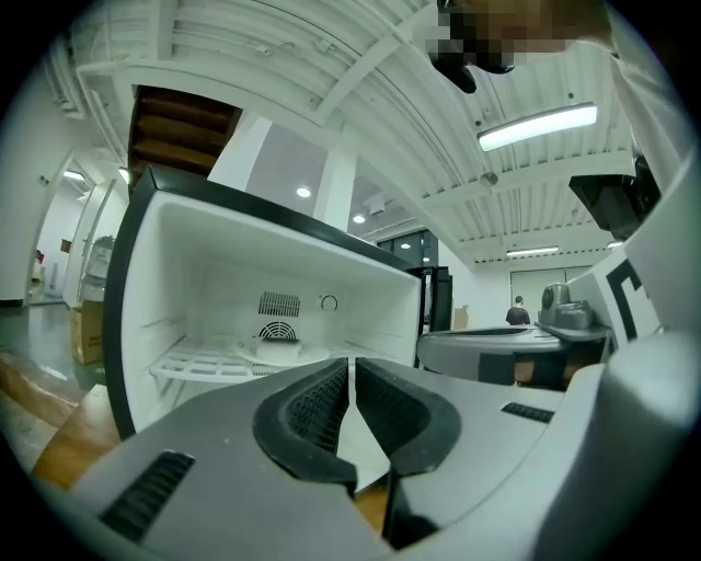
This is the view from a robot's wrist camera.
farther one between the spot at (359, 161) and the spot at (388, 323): the spot at (359, 161)
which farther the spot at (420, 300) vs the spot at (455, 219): the spot at (455, 219)
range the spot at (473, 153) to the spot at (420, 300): 2.70 m
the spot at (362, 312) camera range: 0.43 m
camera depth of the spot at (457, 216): 3.24 m
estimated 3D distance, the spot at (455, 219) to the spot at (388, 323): 4.11 m
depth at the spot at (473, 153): 1.65 m
